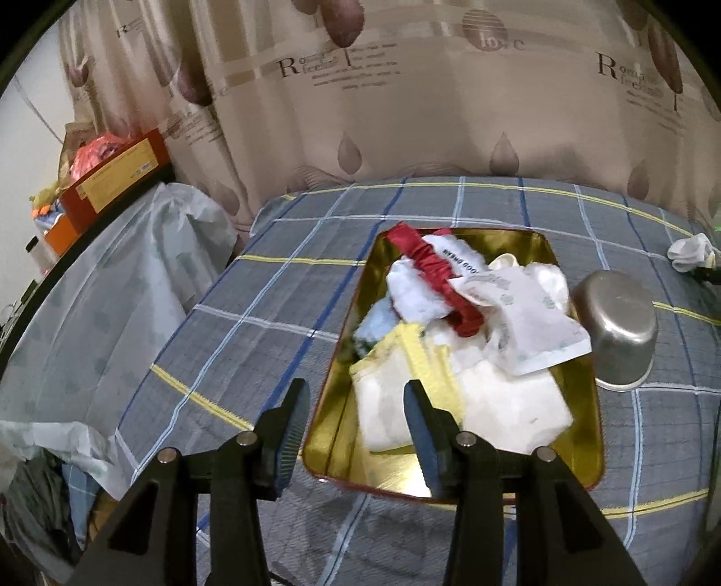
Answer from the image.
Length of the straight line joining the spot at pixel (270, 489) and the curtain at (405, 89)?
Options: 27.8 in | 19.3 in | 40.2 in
19.3 in
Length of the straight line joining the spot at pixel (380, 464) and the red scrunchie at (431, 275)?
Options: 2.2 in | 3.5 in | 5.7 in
5.7 in
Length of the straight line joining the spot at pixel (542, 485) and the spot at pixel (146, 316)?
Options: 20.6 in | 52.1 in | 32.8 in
32.8 in
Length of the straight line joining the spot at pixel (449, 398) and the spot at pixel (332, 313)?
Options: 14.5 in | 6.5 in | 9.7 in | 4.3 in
6.5 in
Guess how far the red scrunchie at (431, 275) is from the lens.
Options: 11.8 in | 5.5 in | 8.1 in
8.1 in
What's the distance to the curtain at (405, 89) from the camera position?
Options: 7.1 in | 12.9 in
12.9 in
